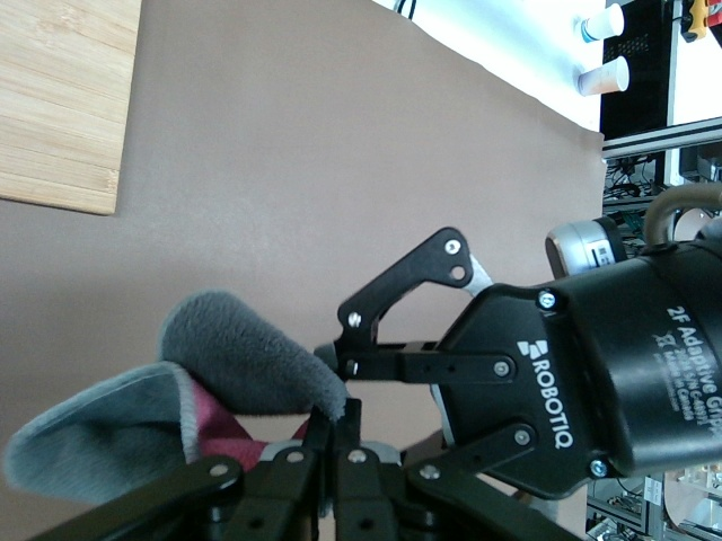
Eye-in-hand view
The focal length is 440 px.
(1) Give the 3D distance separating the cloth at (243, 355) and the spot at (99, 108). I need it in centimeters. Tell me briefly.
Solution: Around 36.4 centimetres, point to point.
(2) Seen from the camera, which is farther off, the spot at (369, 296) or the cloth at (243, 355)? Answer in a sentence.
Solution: The spot at (369, 296) is the farther one.
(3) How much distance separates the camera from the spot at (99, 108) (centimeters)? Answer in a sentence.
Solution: It's 40.0 centimetres away.
